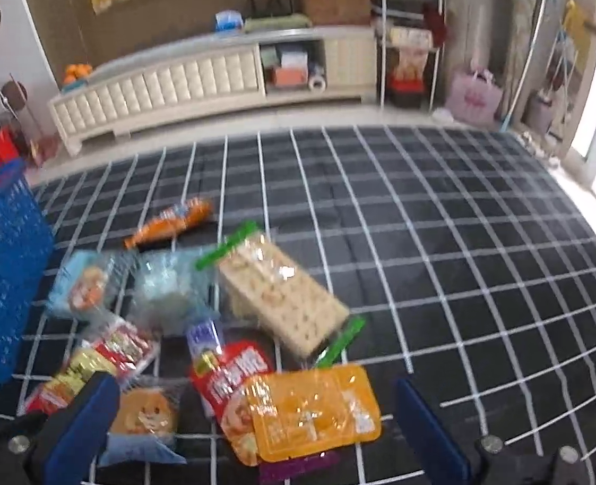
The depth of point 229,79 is 1.35 m.
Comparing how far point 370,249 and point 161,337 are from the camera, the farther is point 370,249.
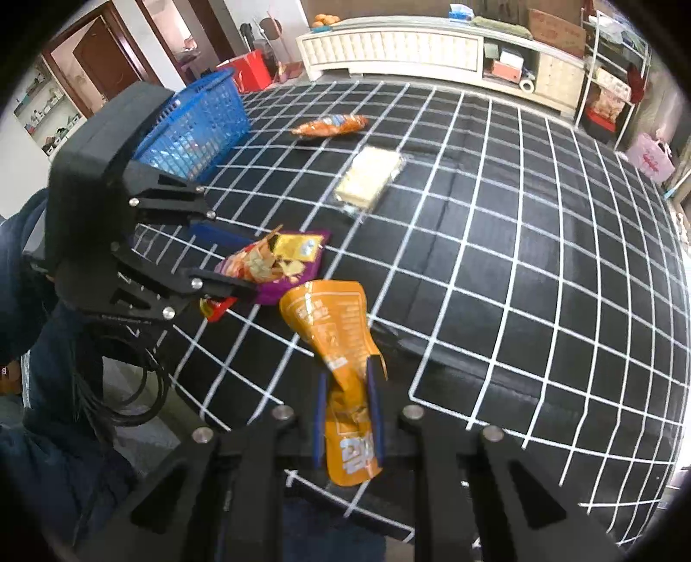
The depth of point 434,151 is 0.27 m.
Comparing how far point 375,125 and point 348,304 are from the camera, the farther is point 375,125.
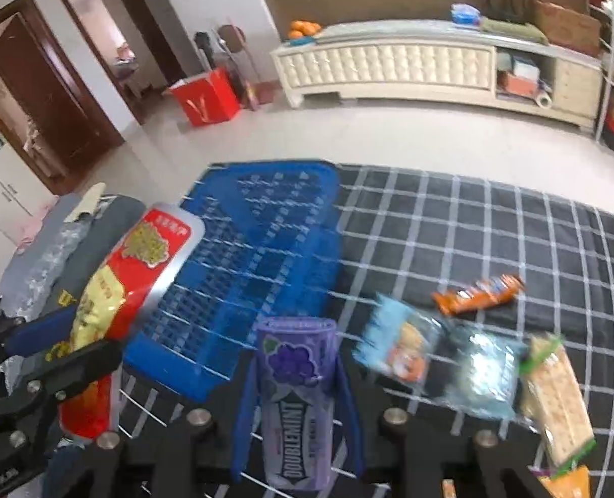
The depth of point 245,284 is 0.39 m.
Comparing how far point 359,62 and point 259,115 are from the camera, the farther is point 259,115.
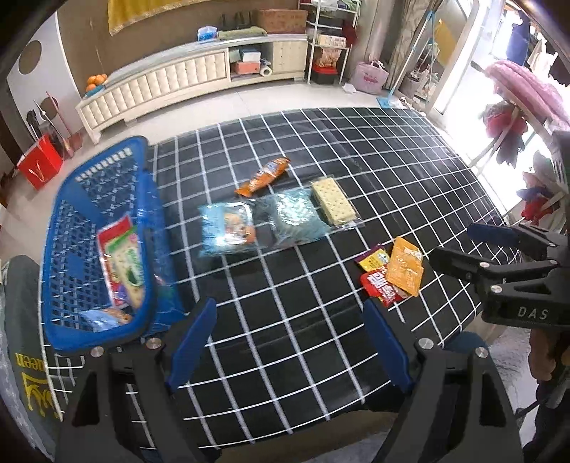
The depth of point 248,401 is 0.20 m.
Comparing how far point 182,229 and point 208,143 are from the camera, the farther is point 208,143.
